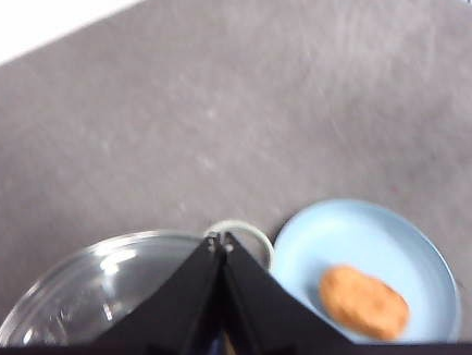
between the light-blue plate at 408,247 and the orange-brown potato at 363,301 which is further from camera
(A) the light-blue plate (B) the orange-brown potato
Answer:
A
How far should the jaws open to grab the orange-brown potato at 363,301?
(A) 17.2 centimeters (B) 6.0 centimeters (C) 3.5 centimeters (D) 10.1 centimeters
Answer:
B
